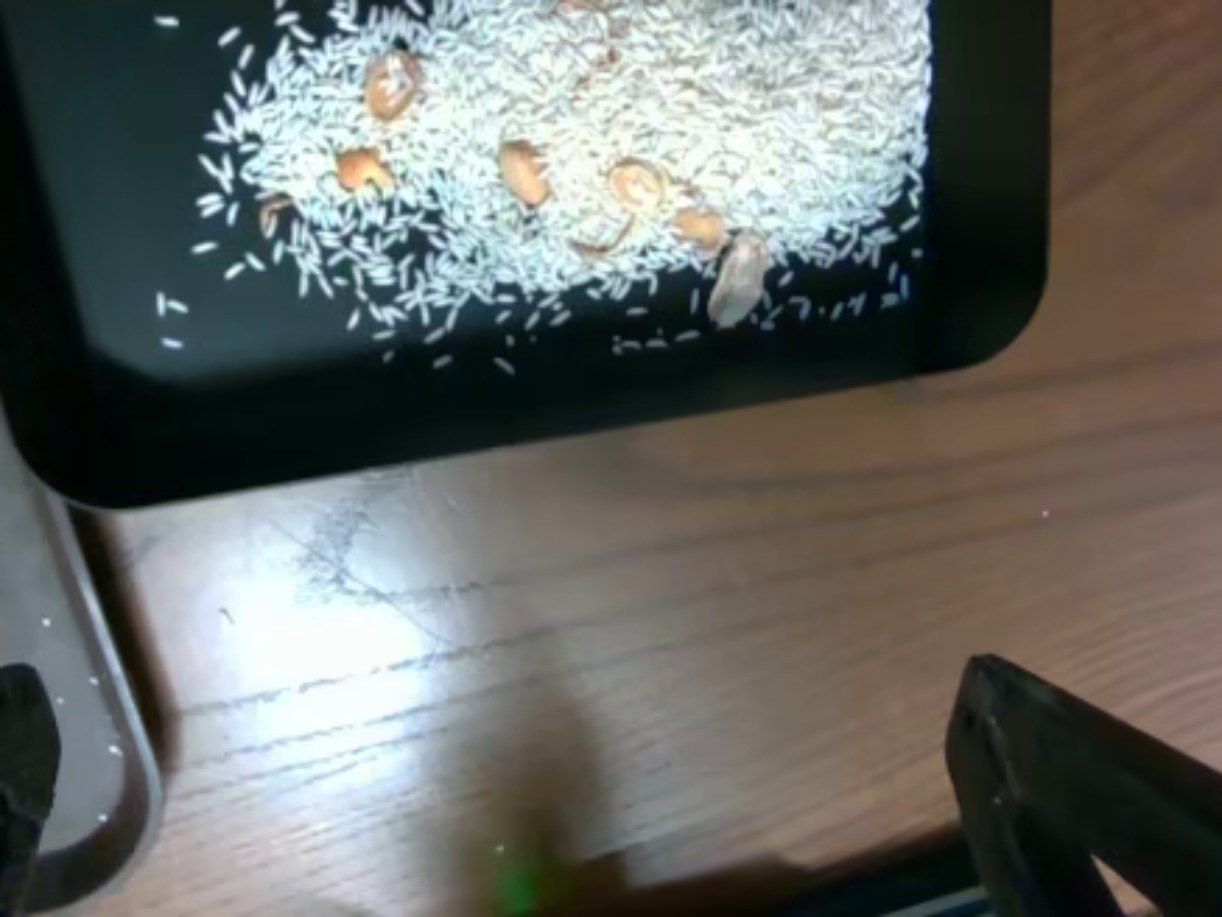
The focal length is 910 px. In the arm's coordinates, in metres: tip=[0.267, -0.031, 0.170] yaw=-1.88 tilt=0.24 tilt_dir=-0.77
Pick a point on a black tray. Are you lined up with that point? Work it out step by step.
Black tray: pixel (65, 93)
Where the gripper would land: (421, 396)
Gap right in the image: about -0.094 m
Gap up in the image: about 0.084 m
Image right, in the arm's axes = (cos(yaw), sin(yaw)) = (cos(-1.88), sin(-1.88)) = (-0.304, -0.953)
Image up, in the arm's axes = (-sin(yaw), cos(yaw)) = (0.953, -0.304)
Move = gap right * image right + gap up * image up = -0.094 * (-0.304, -0.953) + 0.084 * (0.953, -0.304) = (0.109, 0.064) m
Target = tip + move = (0.267, -0.031) + (0.109, 0.064) = (0.376, 0.033) m
Length of the move = sqrt(0.109^2 + 0.064^2) = 0.126 m
Lined up (within 0.02 m)? 0.126 >= 0.02, so no
